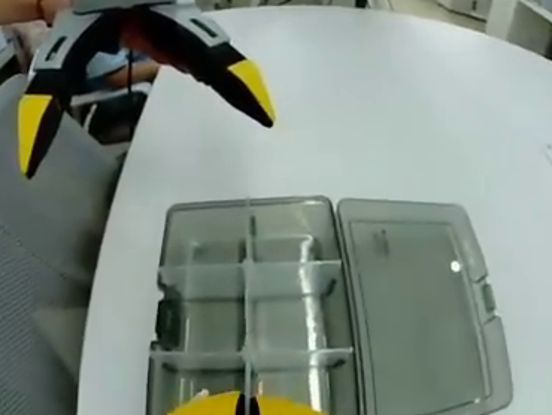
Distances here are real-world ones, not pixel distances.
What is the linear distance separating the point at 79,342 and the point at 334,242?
0.231 m

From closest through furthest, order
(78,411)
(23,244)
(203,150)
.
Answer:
(78,411) < (23,244) < (203,150)

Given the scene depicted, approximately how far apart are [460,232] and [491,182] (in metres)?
0.129

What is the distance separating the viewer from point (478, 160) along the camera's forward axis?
318 millimetres

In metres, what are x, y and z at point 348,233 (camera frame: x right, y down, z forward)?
(0.052, 0.018, 0.221)

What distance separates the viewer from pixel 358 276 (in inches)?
7.90

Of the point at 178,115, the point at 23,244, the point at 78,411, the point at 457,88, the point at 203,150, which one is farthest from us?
the point at 457,88

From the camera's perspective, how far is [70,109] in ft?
2.577

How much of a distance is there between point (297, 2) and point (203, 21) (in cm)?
264.9

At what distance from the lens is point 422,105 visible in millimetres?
380

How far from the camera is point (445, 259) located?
0.215m

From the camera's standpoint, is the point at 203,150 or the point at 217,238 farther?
the point at 203,150

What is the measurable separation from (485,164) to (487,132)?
78 millimetres

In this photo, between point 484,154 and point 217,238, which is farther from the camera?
point 484,154

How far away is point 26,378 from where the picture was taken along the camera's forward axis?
0.525ft

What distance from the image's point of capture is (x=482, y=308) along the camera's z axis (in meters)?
0.188

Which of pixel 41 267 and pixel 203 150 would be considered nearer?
pixel 41 267

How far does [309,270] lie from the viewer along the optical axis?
190 millimetres

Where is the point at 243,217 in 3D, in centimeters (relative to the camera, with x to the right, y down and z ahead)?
(-2.3, 0.7, 22.9)

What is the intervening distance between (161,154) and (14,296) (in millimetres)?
206

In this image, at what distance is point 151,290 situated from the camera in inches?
8.93

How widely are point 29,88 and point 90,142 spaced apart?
0.153 m

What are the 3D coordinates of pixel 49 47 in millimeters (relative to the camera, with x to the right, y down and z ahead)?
(-140, -112, 147)
